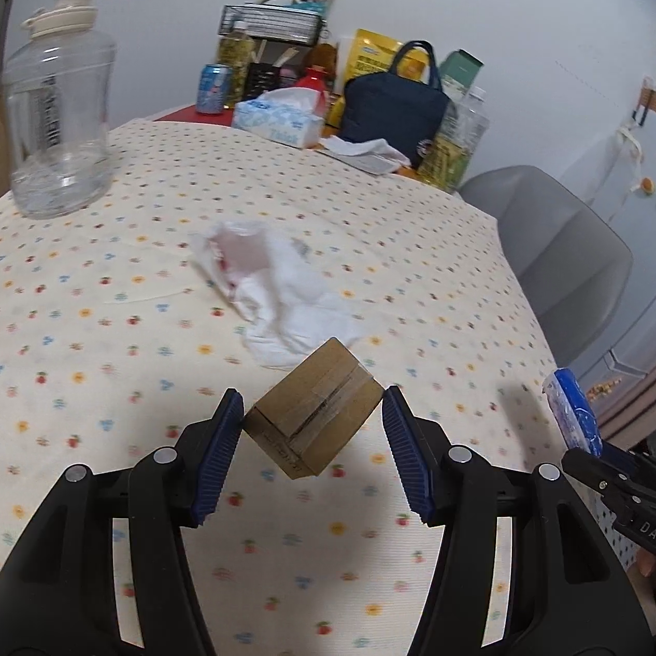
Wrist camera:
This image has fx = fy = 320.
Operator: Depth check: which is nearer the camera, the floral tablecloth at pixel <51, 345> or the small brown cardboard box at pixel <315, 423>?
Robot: I'd say the small brown cardboard box.
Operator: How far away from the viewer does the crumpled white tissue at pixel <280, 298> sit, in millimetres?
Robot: It's roughly 176 millimetres from the lens.
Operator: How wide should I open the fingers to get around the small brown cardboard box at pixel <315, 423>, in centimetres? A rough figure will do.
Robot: About 3 centimetres.
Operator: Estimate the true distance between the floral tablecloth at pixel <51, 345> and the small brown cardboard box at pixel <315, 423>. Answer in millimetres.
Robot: Looks like 170 millimetres.
